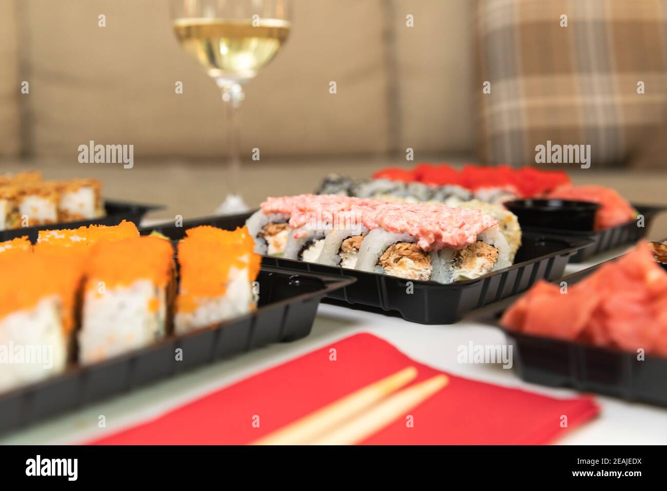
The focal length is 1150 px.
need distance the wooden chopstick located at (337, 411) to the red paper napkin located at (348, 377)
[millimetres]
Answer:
Around 31 mm, point to point.
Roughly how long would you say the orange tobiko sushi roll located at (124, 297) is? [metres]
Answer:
Around 0.050 m long.
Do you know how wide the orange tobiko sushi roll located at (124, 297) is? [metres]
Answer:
Roughly 0.034 m.
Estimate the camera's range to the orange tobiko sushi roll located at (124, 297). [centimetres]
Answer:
That's 43.0 cm.
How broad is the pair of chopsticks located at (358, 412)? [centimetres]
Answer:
Best guess: 1.6 cm.
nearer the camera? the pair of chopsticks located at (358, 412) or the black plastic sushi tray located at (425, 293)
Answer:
The pair of chopsticks sits closer.
